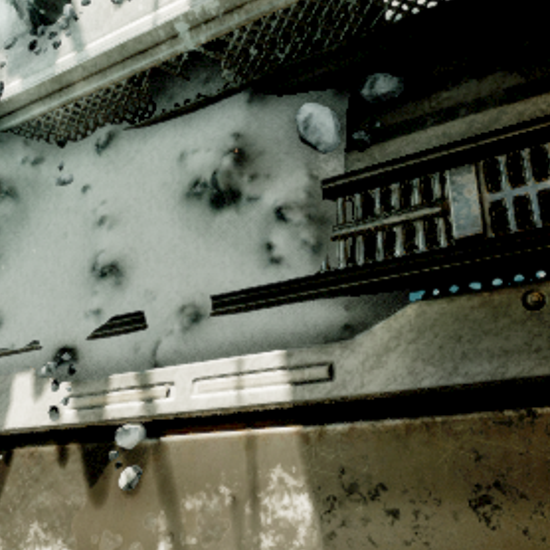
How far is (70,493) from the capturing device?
9.34ft

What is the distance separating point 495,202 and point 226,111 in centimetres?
141

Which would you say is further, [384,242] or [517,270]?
[384,242]

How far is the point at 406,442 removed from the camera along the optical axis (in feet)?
7.48

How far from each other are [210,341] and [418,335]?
3.05ft

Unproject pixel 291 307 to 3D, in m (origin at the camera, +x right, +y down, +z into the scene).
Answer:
(0.06, 0.14, 2.70)

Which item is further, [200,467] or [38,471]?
[38,471]

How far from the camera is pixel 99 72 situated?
3.42 meters

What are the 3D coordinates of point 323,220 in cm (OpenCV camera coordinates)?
(20, -23, 279)

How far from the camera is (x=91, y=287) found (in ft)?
10.6

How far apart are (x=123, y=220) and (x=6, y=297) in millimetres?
897

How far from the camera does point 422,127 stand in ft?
9.17

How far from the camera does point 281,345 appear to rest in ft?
8.75

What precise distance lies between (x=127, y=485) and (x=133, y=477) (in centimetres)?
5

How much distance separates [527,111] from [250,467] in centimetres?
176

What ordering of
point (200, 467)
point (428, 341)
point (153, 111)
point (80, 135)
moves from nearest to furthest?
point (428, 341), point (200, 467), point (153, 111), point (80, 135)

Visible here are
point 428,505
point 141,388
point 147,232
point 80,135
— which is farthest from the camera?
point 80,135

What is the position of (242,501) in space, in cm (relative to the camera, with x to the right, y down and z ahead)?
(-14, 90, 246)

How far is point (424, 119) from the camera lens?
280cm

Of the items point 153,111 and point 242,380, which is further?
point 153,111

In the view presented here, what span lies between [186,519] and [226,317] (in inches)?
34.4

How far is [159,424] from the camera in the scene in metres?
2.78

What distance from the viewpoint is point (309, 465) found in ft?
7.87
